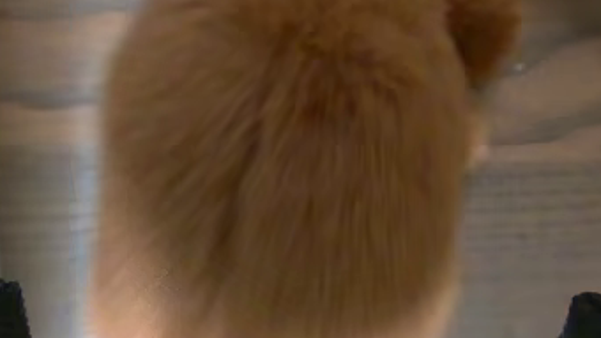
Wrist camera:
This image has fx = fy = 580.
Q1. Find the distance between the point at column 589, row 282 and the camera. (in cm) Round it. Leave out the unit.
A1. 17

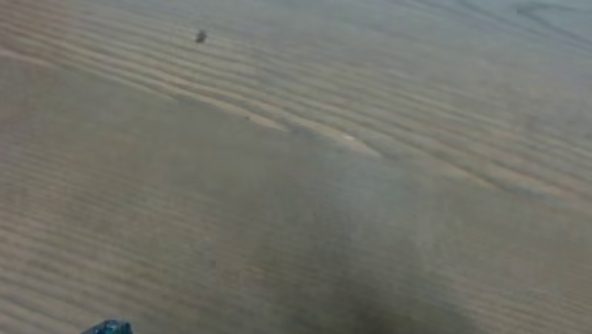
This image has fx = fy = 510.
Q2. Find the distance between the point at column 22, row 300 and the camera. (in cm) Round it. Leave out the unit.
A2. 24

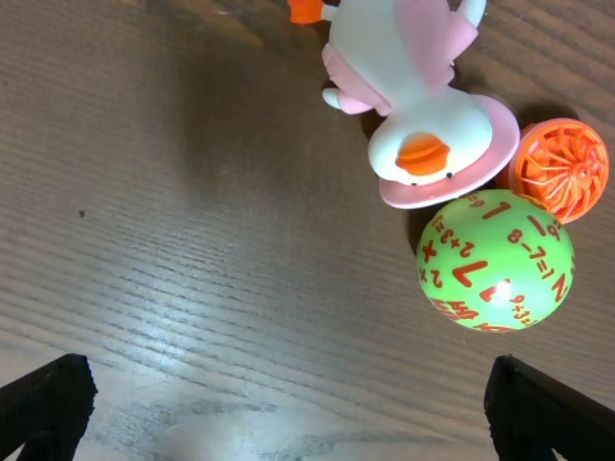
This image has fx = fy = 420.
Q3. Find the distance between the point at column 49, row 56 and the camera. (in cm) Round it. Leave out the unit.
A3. 19

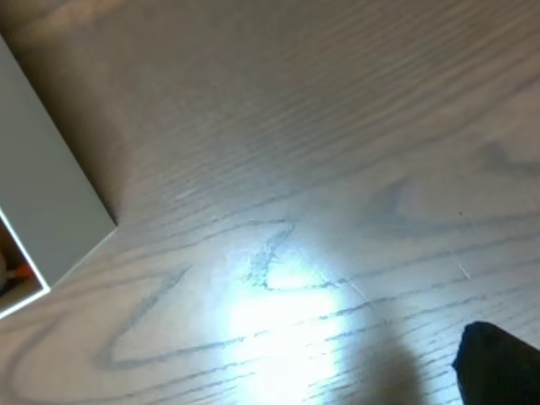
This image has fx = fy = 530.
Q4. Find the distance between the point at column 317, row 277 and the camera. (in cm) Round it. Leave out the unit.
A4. 37

